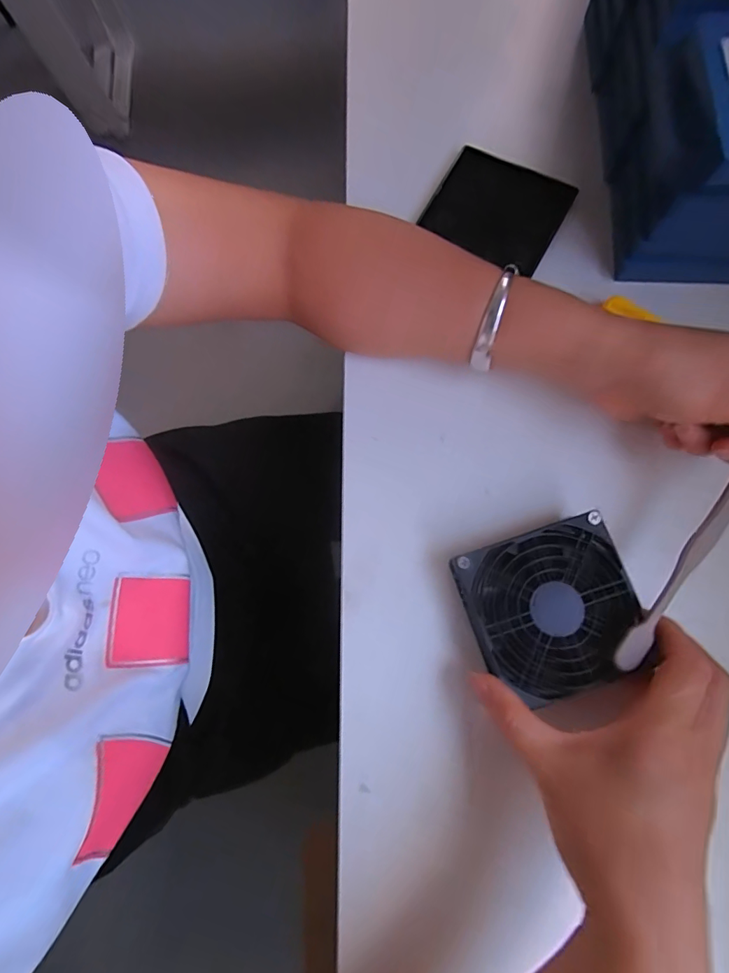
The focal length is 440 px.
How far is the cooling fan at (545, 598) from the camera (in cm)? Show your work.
Edges: (520, 534), (578, 694)
True size ≈ 10.2 cm
Size in the image = √((578 - 520)² + (694 - 534)²) = 170 px
Distance from the camera = focal length · true size / size in the image = 440 · 10.2 / 170 = 26.4 cm
